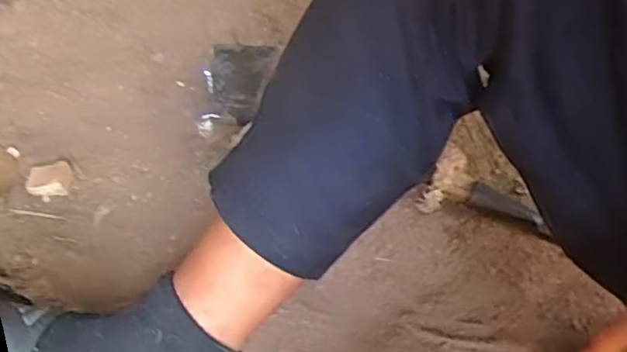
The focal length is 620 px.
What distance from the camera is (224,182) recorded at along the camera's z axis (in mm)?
418

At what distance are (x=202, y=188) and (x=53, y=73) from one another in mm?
232

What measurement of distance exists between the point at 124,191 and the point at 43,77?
18.0cm

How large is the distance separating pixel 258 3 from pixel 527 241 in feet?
1.44

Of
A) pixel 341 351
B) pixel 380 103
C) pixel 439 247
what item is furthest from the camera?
pixel 439 247

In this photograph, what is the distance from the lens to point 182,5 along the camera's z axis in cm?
77.7

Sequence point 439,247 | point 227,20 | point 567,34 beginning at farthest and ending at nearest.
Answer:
point 227,20 → point 439,247 → point 567,34

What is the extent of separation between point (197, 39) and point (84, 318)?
1.391 feet

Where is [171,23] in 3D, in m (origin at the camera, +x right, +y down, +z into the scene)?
(-0.174, -0.188, 0.764)

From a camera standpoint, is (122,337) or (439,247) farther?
(439,247)

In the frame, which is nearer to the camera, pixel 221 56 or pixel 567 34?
pixel 567 34

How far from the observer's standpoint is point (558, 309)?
0.55 metres

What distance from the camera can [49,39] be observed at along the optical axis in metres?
0.73

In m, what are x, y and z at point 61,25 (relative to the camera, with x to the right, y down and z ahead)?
(-0.301, -0.179, 0.740)

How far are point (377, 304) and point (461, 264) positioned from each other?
0.301 ft

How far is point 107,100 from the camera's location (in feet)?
2.32

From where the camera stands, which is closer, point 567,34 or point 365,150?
point 567,34

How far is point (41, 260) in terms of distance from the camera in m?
0.60

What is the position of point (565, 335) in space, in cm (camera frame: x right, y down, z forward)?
(21.7, 13.7, 53.4)

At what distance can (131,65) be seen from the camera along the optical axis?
727 millimetres

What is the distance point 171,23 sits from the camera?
764 millimetres

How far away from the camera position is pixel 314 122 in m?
0.40

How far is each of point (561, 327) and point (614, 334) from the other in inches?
12.07
